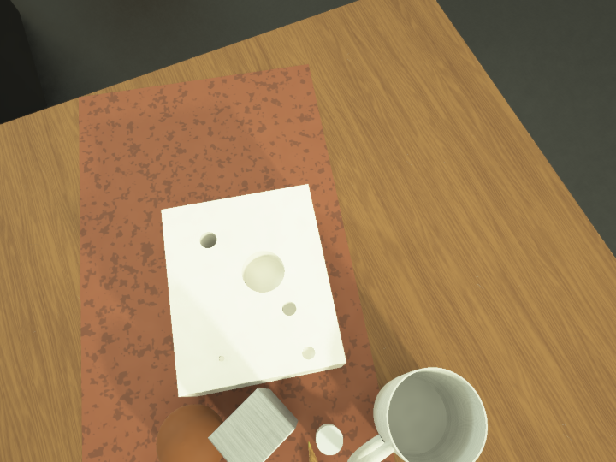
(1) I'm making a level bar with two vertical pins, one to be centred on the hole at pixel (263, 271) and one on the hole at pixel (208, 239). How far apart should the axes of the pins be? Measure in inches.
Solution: 3
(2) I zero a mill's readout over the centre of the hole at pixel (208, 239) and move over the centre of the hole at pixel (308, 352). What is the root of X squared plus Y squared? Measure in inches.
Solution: 6
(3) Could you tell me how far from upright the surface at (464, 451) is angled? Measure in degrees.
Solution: 1
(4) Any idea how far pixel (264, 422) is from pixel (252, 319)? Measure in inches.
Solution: 4
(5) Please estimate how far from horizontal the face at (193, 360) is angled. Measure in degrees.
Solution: 0
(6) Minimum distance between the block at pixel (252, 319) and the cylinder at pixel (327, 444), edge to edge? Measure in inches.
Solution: 2
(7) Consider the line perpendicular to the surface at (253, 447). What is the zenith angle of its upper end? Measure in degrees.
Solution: 0
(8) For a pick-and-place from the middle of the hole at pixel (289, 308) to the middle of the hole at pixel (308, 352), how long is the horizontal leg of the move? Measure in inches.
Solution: 2
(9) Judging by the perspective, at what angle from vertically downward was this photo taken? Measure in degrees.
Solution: 20
